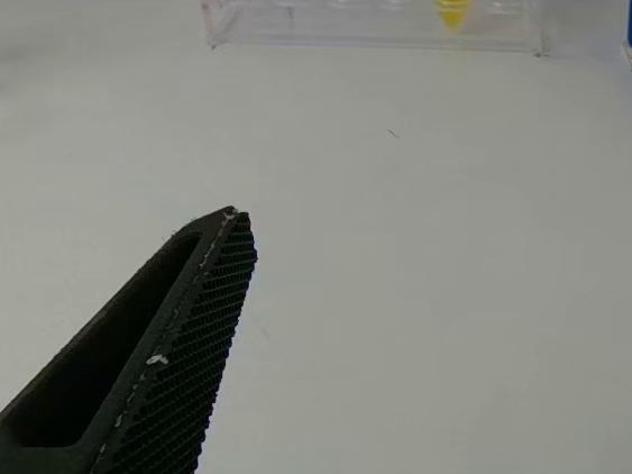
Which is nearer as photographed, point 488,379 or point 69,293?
point 488,379

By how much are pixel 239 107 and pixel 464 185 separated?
0.519 feet

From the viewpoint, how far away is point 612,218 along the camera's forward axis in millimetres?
344

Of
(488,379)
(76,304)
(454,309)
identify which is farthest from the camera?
(76,304)

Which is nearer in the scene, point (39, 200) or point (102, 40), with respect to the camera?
point (39, 200)

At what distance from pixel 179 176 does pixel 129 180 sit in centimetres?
2.5

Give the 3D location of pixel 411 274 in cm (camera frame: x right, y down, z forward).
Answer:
(4.3, 1.7, 32.7)

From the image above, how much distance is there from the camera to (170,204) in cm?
38.9

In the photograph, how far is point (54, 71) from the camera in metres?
0.53

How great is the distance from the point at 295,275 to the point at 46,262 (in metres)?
0.11

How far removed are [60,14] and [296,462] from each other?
1.549ft

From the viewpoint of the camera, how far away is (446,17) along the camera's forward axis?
0.51 meters

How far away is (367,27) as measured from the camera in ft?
1.75

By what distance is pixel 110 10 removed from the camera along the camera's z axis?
24.13 inches

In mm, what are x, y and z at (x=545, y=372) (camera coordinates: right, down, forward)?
(88, 53, 272)

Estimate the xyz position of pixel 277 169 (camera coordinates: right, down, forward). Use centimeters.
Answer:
(-1.8, -3.6, 40.6)

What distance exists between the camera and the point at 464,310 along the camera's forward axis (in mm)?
305

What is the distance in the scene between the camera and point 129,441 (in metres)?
0.09

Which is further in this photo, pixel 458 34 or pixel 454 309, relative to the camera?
pixel 458 34

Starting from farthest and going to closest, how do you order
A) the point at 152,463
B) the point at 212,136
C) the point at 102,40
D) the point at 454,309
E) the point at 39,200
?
1. the point at 102,40
2. the point at 212,136
3. the point at 39,200
4. the point at 454,309
5. the point at 152,463

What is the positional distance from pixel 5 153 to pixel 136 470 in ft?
1.28

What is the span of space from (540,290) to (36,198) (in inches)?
10.05

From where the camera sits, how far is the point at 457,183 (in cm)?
38.2
